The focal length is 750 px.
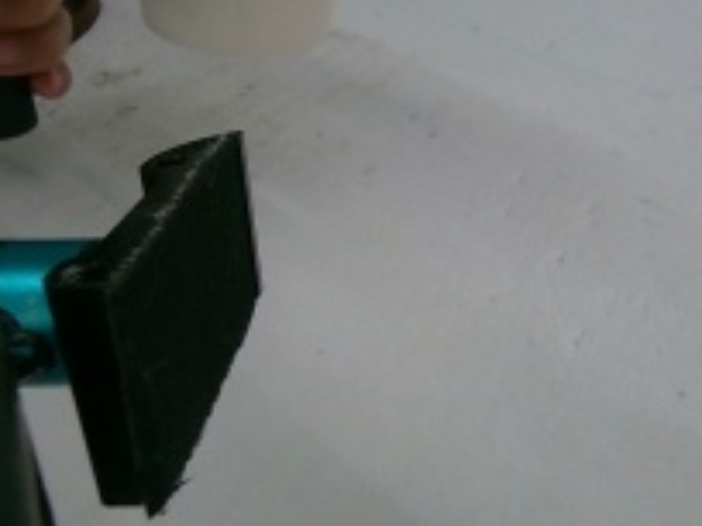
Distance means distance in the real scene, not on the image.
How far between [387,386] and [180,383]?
125mm

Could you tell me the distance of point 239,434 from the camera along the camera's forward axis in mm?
203

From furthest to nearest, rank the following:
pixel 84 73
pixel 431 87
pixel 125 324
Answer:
pixel 84 73
pixel 431 87
pixel 125 324

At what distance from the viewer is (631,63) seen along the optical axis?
0.315 meters

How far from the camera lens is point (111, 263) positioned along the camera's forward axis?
78mm

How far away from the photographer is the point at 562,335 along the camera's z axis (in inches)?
8.40

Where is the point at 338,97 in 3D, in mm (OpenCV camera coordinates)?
(-4, -70, 314)

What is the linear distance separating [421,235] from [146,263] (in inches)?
6.88

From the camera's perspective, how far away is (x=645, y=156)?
0.267 m

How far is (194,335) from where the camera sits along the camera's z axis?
3.64 inches

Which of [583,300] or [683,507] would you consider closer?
[683,507]

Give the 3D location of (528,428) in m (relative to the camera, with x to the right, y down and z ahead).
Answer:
(0.047, 0.043, 0.194)

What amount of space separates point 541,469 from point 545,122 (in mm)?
153

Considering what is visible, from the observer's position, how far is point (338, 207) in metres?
0.264

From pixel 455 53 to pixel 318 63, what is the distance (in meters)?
0.062

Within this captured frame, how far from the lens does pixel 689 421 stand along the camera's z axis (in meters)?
0.189

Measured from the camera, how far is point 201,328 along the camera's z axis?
0.308 feet

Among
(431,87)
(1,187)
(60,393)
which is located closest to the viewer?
(60,393)

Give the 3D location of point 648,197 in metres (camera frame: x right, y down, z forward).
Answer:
(0.105, -0.023, 0.252)

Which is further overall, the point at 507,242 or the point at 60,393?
the point at 507,242

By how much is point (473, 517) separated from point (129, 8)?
31.6 centimetres

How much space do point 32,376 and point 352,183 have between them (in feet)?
0.649

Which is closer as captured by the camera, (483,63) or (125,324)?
(125,324)
